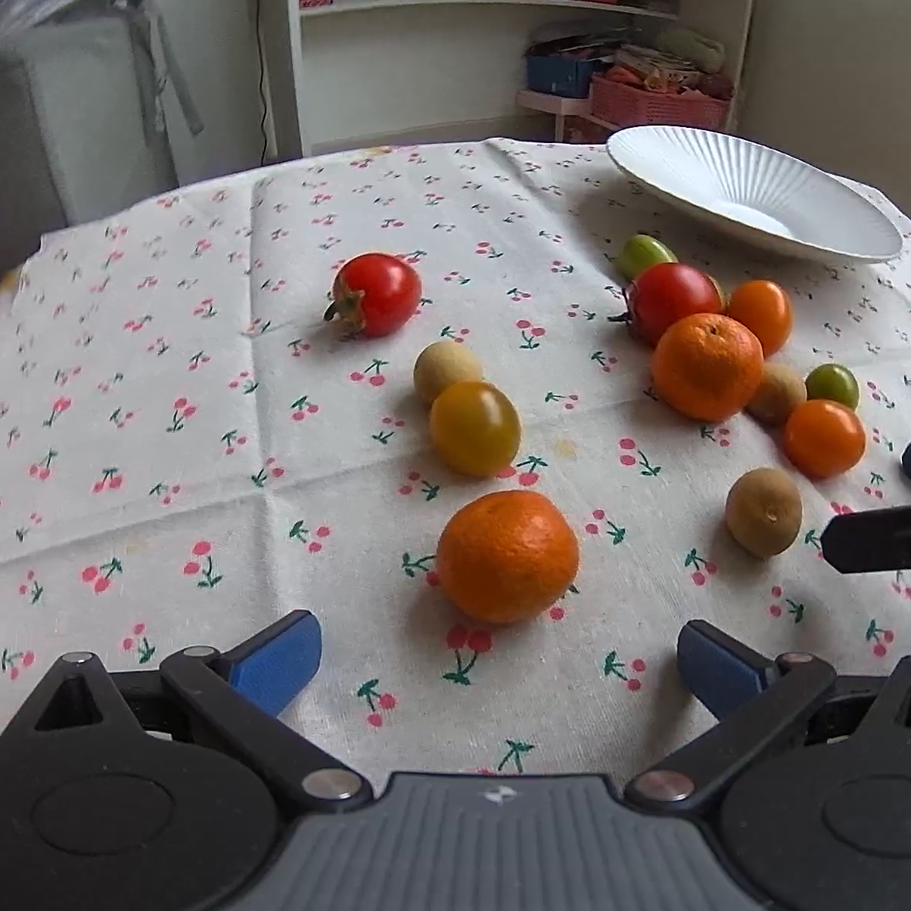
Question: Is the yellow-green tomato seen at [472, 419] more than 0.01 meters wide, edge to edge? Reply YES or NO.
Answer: YES

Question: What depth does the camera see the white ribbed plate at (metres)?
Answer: 0.357 meters

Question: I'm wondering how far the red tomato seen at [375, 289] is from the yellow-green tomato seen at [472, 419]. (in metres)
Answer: 0.085 meters

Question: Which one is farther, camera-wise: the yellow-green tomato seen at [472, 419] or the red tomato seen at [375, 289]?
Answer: the red tomato

